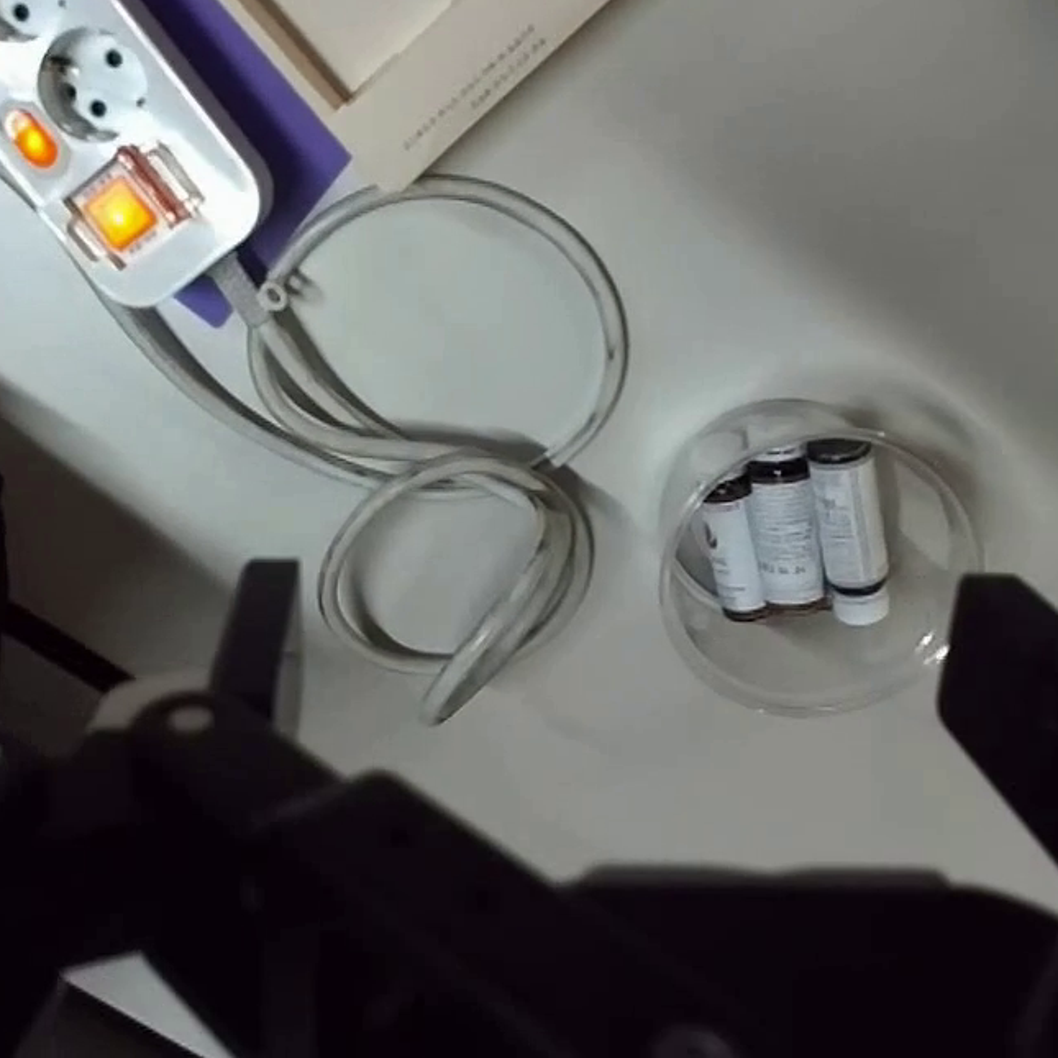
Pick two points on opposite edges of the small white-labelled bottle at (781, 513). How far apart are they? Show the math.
Physical size: about 6.6 cm
Edge pixels: (774, 450), (794, 610)
Size in pixels = sqrt((794 - 774)^2 + (610 - 450)^2) = 161 px
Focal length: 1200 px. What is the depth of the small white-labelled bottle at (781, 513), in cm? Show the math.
Depth = focal length * physical size / size in pixels = 1200 * 6.6 / 161 = 49.2 cm
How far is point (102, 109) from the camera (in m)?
0.448
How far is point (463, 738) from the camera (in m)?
0.562
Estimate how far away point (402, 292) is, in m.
0.490
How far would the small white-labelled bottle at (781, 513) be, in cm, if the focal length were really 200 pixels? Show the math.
Depth = focal length * physical size / size in pixels = 200 * 6.6 / 161 = 8.2 cm
